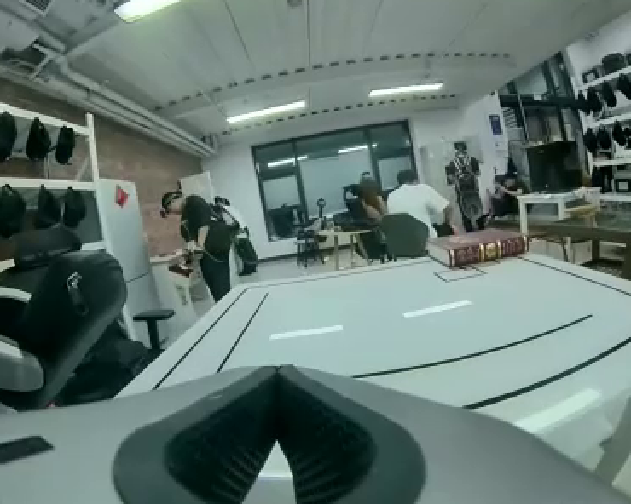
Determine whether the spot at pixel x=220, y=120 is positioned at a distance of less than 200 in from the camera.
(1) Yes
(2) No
(1) Yes
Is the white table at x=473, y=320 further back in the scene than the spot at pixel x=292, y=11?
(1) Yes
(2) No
(2) No
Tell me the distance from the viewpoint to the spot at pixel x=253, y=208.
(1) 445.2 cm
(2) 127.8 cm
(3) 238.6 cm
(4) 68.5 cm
(1) 445.2 cm
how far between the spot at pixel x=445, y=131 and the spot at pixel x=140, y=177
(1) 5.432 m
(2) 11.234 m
(1) 5.432 m
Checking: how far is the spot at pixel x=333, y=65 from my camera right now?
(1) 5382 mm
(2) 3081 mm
(2) 3081 mm
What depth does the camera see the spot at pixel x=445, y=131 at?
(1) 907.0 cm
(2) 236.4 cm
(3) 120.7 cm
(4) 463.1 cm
(4) 463.1 cm
